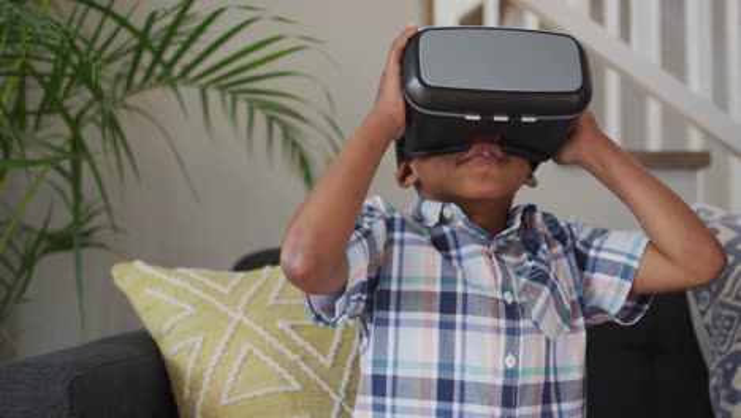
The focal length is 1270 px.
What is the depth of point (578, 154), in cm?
137.9
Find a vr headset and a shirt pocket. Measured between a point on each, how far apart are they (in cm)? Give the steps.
Vr headset: at (491, 89), depth ≈ 123.5 cm
Shirt pocket: at (545, 300), depth ≈ 132.8 cm
Gap across the image ≈ 22.1 cm
Depth gap = 132.8 - 123.5 = 9.3 cm
Straight-line distance = √(gap across the image² + depth gap²) = √(22.1² + 9.3²) = 24.0 cm
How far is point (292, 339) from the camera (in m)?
1.557
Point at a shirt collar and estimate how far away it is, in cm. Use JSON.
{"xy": [458, 214], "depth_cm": 135.3}
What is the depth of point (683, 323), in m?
1.747
